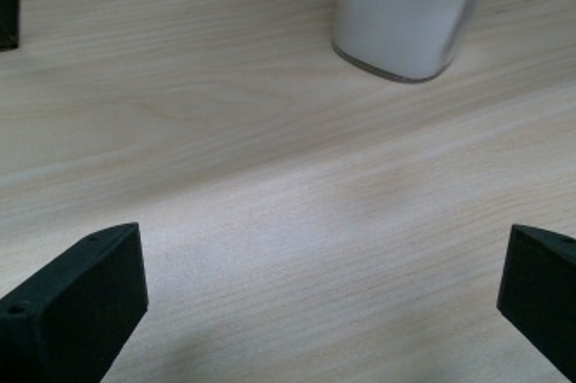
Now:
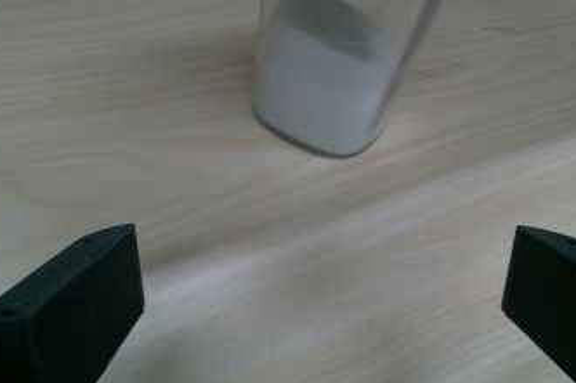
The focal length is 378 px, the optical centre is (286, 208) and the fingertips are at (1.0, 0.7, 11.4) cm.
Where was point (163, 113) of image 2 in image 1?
[255, 50]
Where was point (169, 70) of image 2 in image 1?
[258, 15]
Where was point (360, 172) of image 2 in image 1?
[432, 94]
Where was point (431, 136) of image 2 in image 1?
[501, 63]
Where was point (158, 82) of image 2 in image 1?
[249, 26]
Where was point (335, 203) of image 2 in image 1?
[406, 120]
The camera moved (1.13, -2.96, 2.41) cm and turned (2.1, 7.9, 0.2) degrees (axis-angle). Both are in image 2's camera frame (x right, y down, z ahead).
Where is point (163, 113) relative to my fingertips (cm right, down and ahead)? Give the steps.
Same point in image 1: (255, 50)
Lens distortion: small
Corrected for the turn = (255, 50) rotated by (-2.1, -7.9, -0.2) degrees = (202, 63)
Parallax in y = 63 - 113 = -50 px
Pixels from centre = 63 - 208 = -145 px
Depth = (focal length × move down - pixels from centre × move ahead) / parallax = (378 × (-2.96) - (-145) × 2.41) / (-50) = (-1118.88 - (-349.45)) / (-50) = -769.43 / (-50) = 15.4 cm
Right of the camera = (x - centre x) × depth / focal length = (163 - 286) × 15.4 / 378 = -5.0 cm
Down from the camera = (y - centre y) × depth / focal length = (113 - 208) × 15.4 / 378 = -3.9 cm
From the fingertips = (right, down, depth) - fingertips = (-5.0, -3.9, 15.4) - (1.0, 0.7, 11.4) = (-6.0, -4.6, 4.0) cm
Between the fingers? no
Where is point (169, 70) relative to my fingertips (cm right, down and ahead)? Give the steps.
Same point in image 1: (258, 15)
Lens distortion: small
Corrected for the turn = (258, 15) rotated by (-2.1, -7.9, -0.2) degrees = (205, 29)
Parallax in y = 29 - 70 = -41 px
Pixels from centre = 29 - 208 = -179 px
Depth = (focal length × move down - pixels from centre × move ahead) / parallax = (378 × (-2.96) - (-179) × 2.41) / (-41) = (-1118.88 - (-431.39)) / (-41) = -687.49 / (-41) = 16.8 cm
Right of the camera = (x - centre x) × depth / focal length = (169 - 286) × 16.8 / 378 = -5.2 cm
Down from the camera = (y - centre y) × depth / focal length = (70 - 208) × 16.8 / 378 = -6.1 cm
From the fingertips = (right, down, depth) - fingertips = (-5.2, -6.1, 16.8) - (1.0, 0.7, 11.4) = (-6.2, -6.8, 5.4) cm
Between the fingers? no
